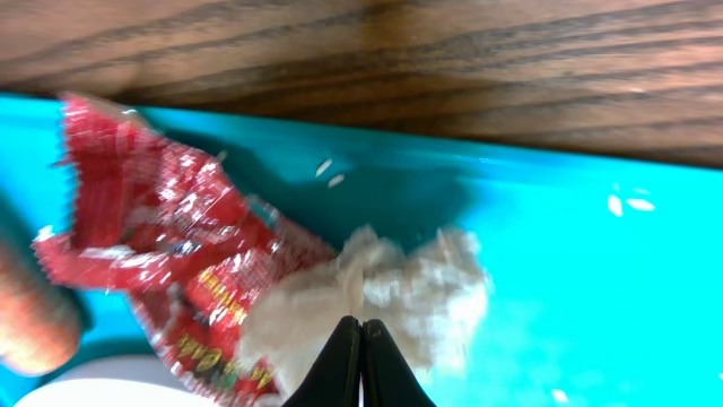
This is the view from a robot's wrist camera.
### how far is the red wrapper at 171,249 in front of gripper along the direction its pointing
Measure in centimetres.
Approximately 2.9 centimetres.

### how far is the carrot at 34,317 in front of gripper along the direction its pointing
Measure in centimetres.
Approximately 3.9 centimetres.

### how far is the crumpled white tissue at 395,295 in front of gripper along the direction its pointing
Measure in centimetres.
Approximately 1.4 centimetres.

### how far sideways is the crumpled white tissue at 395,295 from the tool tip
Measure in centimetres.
I'd say 1.1 centimetres right.

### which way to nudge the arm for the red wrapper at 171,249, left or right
left

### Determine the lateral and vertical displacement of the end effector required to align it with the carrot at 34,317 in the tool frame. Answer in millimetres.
It's 130 millimetres left and 32 millimetres down.

